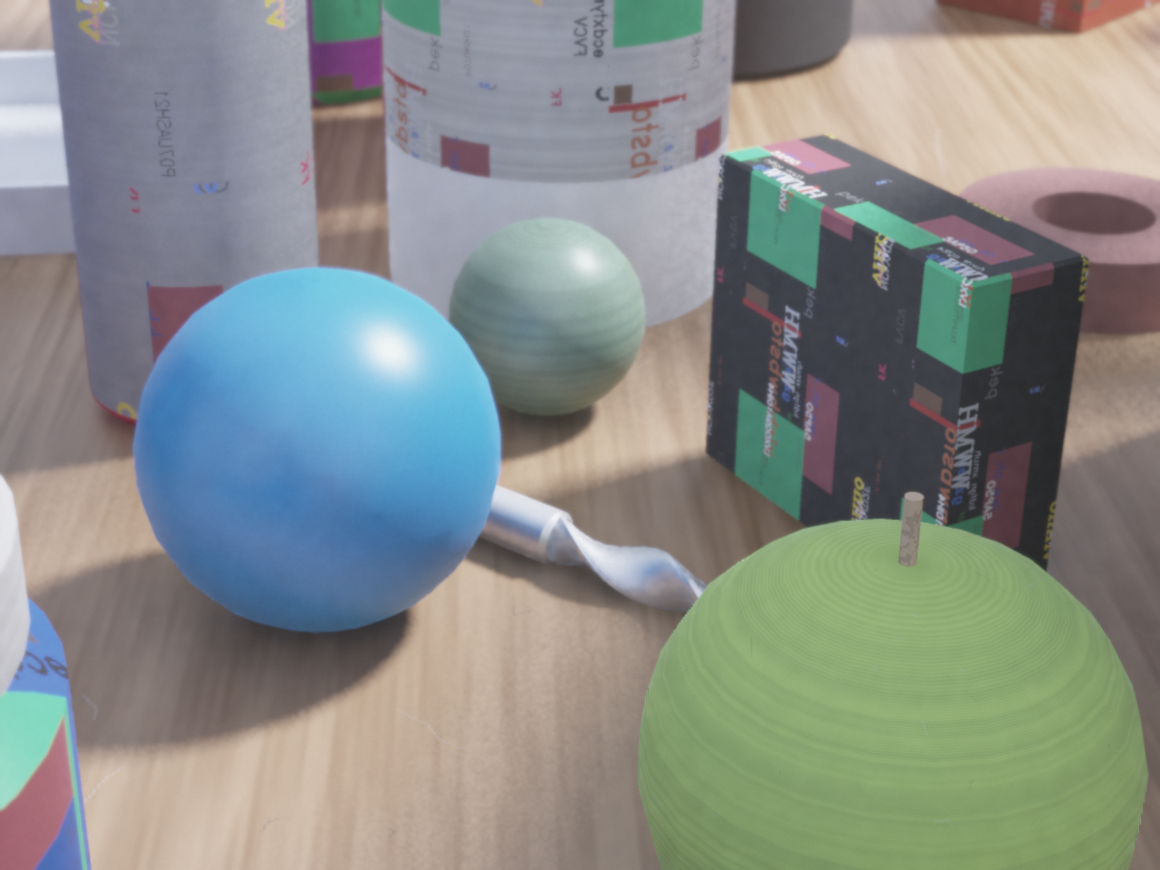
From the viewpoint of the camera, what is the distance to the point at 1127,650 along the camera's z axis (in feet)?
1.235

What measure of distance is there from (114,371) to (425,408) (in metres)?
0.122

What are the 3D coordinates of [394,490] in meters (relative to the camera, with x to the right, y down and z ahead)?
(-0.031, 0.009, 0.344)

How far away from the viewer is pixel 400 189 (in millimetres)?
507

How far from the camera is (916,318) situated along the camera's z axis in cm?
36.7

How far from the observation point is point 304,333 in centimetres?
34.5

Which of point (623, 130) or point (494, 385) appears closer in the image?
point (494, 385)

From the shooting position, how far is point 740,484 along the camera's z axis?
0.432m

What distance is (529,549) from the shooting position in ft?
1.303

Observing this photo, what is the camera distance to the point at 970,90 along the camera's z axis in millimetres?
685

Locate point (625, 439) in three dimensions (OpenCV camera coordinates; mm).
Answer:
(10, 1, 450)

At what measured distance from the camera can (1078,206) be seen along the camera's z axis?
54.4 centimetres

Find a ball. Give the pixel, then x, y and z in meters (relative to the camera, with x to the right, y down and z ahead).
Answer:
[317,449], at (-0.044, 0.003, 0.339)

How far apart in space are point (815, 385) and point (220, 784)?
14.2 cm

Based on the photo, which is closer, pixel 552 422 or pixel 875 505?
pixel 875 505

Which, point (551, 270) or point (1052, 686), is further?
point (551, 270)

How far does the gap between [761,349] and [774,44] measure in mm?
294

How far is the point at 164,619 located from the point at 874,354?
0.143 metres
